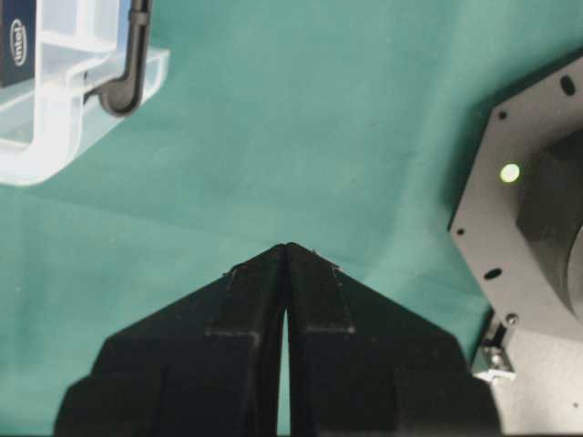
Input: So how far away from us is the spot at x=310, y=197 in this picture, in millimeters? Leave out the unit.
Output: 298
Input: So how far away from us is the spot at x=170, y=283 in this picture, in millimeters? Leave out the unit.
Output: 328
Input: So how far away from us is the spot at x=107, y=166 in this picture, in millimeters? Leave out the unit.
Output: 295
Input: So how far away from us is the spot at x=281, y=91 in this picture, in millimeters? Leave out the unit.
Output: 273
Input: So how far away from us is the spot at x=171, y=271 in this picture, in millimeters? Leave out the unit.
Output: 324
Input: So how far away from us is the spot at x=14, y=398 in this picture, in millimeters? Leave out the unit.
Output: 372
